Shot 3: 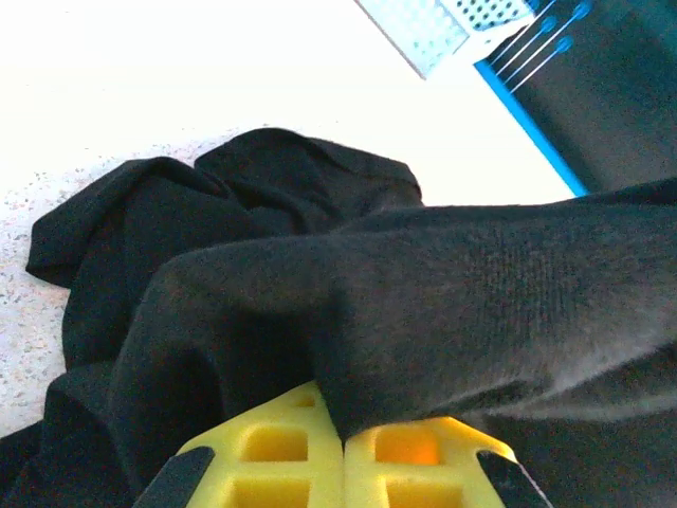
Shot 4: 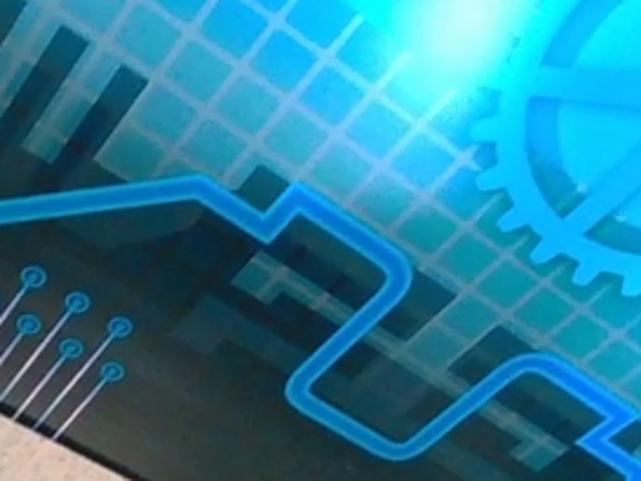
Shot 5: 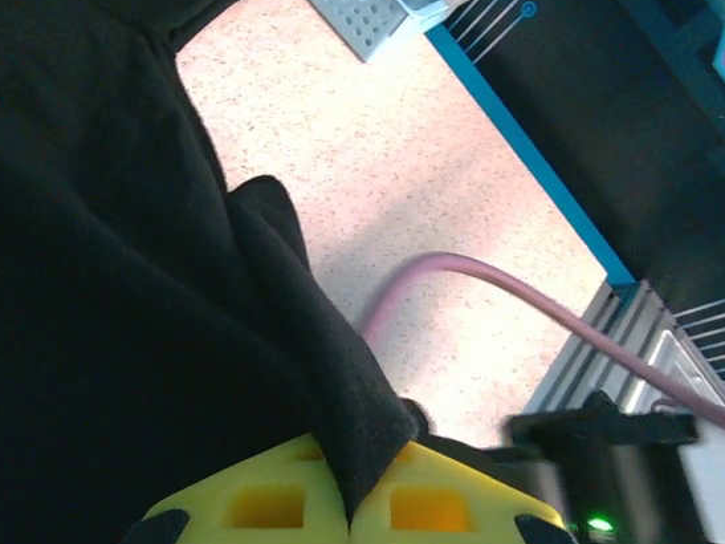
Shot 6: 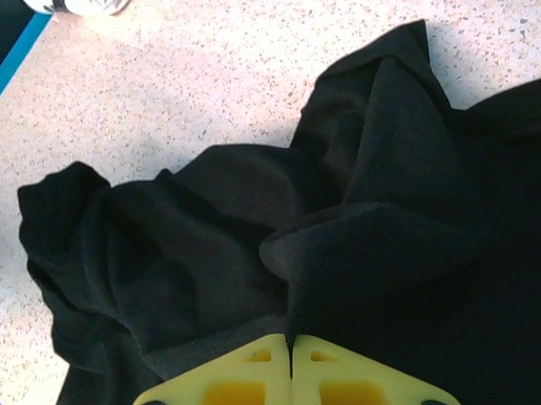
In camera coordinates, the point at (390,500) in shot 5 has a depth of 6.7 cm.
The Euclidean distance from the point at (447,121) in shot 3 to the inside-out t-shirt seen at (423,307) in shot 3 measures 49.8 cm.
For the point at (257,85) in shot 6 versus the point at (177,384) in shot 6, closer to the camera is the point at (177,384) in shot 6.
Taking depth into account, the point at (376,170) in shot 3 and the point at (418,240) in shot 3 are 33.7 cm apart.
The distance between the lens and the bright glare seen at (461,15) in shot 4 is 55.2 cm.
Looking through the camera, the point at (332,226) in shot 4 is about 62.1 cm away.
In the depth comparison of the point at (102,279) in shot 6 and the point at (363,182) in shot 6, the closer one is the point at (363,182) in shot 6.
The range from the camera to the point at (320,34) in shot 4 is 55.0 cm.
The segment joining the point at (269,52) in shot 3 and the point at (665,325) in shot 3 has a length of 42.9 cm.
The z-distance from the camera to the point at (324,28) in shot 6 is 34.5 cm.
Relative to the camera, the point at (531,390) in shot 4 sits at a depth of 71.2 cm.
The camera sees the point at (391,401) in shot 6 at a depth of 6.2 cm.
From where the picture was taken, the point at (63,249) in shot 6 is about 28.1 cm away.
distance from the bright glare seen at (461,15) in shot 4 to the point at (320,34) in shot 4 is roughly 8.0 cm
